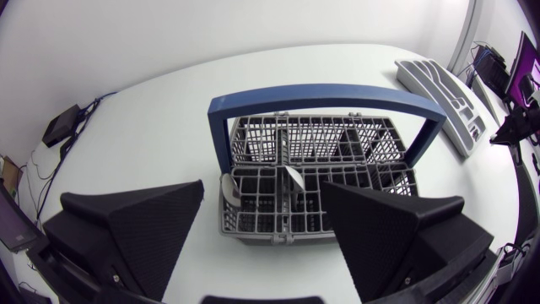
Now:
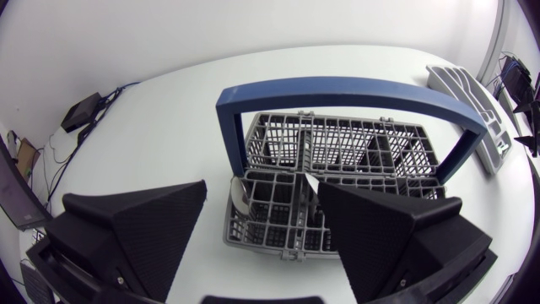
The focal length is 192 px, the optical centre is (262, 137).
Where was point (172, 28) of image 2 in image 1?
[149, 36]
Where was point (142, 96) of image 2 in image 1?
[122, 105]
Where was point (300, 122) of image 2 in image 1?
[277, 122]
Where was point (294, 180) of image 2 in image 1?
[275, 173]
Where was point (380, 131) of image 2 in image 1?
[349, 125]
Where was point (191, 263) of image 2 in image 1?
[187, 261]
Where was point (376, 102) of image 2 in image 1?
[340, 103]
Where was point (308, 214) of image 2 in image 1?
[291, 201]
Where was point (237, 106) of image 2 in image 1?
[225, 113]
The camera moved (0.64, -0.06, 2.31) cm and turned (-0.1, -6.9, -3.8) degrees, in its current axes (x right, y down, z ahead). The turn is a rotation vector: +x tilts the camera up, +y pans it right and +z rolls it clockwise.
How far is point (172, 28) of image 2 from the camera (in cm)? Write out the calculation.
In image 1: (149, 36)
Lens distortion: too large to triangulate
Depth by eye ≈ 47.0 cm
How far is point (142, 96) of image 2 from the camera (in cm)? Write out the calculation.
In image 1: (122, 105)
Lens distortion: too large to triangulate
Depth by eye ≈ 51.8 cm
